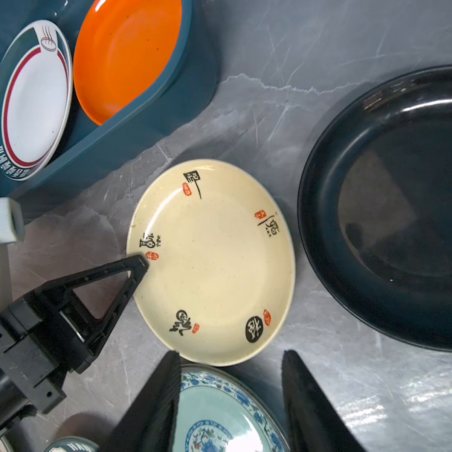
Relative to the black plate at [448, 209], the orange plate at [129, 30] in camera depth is farther.
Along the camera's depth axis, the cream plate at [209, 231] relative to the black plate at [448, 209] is farther.
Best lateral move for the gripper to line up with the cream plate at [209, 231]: left.
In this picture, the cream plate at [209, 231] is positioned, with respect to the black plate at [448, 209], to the left.
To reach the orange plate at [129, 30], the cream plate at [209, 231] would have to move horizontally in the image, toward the left.
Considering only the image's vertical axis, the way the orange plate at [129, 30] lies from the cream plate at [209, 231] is up.
